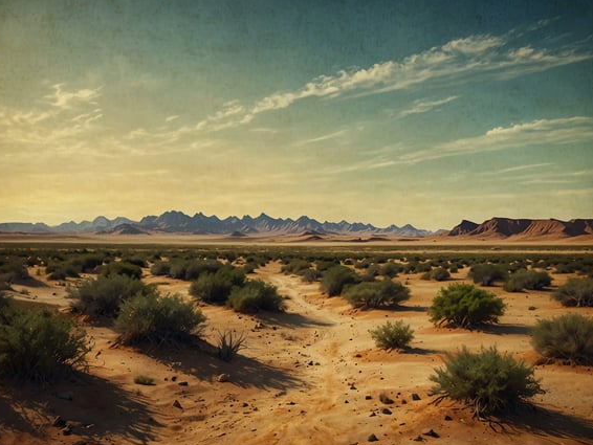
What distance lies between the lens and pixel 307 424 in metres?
6.92

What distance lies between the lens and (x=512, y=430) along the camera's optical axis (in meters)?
6.14

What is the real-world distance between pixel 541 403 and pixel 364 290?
1141cm

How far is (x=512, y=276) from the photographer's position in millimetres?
23297

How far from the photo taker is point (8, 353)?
7.07 m

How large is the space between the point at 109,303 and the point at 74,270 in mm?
17011

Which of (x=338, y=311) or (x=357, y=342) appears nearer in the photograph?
(x=357, y=342)

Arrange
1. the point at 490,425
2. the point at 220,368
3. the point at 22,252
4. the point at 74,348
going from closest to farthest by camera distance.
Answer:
the point at 490,425, the point at 74,348, the point at 220,368, the point at 22,252

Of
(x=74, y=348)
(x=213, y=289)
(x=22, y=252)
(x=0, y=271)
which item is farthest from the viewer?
(x=22, y=252)

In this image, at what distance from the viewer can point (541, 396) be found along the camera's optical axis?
7.55 meters

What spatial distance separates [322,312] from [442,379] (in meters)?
12.0

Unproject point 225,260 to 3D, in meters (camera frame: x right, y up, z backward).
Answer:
(-8.72, -4.72, -49.54)

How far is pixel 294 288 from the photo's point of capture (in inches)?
1056

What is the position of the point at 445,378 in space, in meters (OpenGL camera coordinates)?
(2.63, -2.76, -7.03)

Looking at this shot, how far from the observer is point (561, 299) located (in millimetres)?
18421

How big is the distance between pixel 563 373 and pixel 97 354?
10652 millimetres

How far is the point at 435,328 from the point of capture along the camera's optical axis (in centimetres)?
1423

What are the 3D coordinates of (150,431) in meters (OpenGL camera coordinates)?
(-2.40, -3.45, -6.57)

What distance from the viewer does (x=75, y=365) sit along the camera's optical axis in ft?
27.1

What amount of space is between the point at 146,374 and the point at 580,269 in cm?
3721

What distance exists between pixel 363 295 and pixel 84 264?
916 inches

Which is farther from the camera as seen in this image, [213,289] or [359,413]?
[213,289]
